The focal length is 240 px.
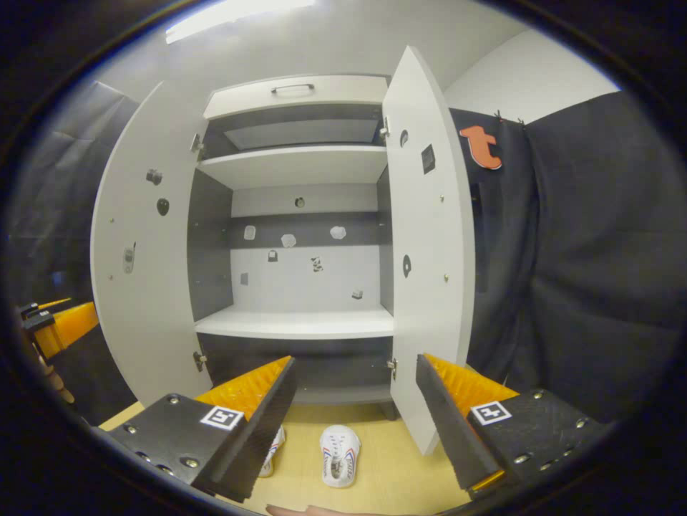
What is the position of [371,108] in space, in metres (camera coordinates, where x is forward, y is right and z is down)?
(0.507, 0.072, -0.471)

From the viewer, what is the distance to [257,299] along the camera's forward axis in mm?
729

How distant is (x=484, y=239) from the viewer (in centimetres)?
81.5

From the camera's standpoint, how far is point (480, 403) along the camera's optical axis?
7.3 cm

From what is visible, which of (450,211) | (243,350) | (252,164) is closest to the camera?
(450,211)

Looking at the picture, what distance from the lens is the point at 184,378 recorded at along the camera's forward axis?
1.071 feet

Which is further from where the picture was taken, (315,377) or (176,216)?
(315,377)

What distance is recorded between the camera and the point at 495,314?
2.724 ft

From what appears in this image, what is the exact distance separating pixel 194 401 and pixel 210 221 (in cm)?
62.5

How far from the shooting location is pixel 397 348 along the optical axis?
411 millimetres

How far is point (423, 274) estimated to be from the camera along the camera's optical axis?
0.300 meters

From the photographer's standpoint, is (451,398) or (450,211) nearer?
(451,398)

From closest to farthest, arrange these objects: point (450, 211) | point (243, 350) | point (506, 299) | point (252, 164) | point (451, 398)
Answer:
point (451, 398) → point (450, 211) → point (252, 164) → point (243, 350) → point (506, 299)

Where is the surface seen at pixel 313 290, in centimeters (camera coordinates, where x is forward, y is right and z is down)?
(73.5, -9.7, 12.0)

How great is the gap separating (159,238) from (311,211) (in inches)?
19.27

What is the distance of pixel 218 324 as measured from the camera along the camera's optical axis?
473 mm

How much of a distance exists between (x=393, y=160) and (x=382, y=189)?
231mm

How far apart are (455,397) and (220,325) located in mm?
528

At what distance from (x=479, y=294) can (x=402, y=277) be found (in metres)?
0.652

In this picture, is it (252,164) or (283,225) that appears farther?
(283,225)

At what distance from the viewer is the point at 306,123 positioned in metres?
0.584

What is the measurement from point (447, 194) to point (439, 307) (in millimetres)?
147

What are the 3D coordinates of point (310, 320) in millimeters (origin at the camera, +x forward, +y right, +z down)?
(569, -87, 184)
